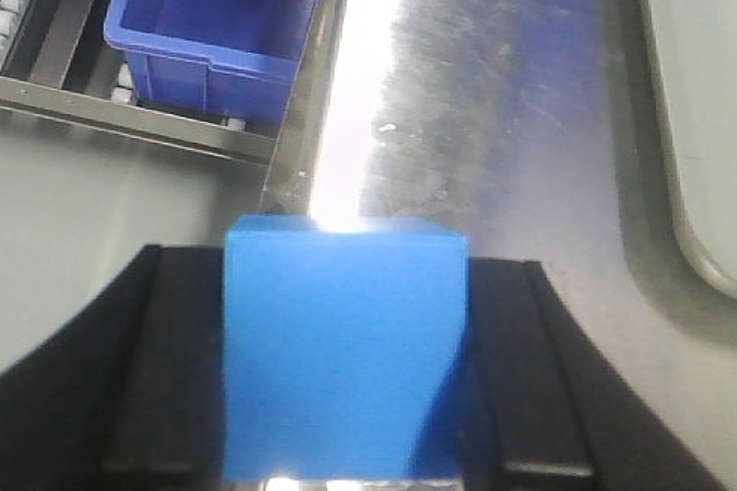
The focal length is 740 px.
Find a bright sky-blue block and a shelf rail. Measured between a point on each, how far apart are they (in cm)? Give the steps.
Bright sky-blue block: at (347, 340), depth ≈ 10.0 cm
Shelf rail: at (56, 98), depth ≈ 91.2 cm
Difference in the image plane ≈ 34.1 cm
Depth difference = 91.2 − 10.0 = 81.2 cm
Straight-line distance = √(difference in the image plane² + depth difference²) = √(34.1² + 81.2²) = 88.1 cm
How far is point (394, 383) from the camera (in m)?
0.103
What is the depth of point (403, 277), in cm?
10.1
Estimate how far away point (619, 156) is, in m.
0.301
